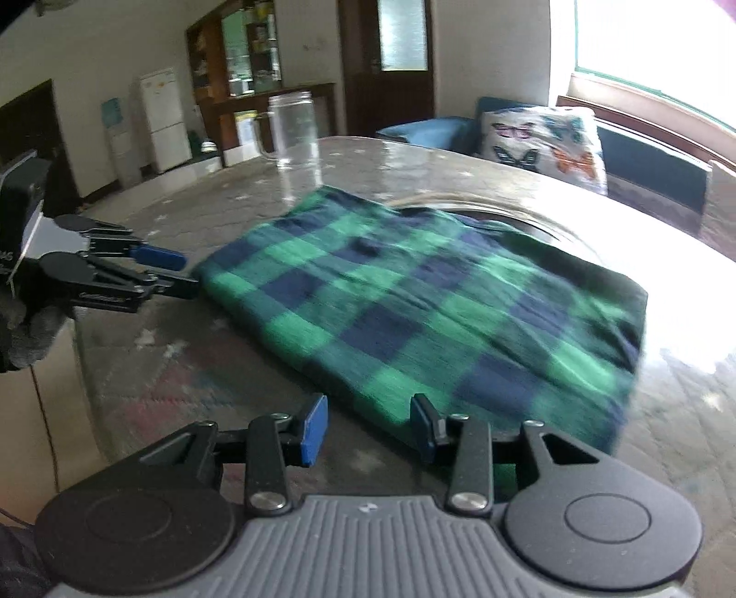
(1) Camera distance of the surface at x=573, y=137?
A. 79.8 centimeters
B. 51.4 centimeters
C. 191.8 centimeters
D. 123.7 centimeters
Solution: D.
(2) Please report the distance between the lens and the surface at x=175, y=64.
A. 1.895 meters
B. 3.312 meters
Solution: B.
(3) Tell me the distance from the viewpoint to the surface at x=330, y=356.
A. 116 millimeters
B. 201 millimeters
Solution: B.
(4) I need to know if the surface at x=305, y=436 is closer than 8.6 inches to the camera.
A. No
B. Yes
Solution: B.
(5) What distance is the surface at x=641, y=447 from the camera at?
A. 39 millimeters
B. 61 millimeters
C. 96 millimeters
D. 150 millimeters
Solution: D.
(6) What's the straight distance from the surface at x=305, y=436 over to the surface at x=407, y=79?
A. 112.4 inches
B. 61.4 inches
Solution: A.
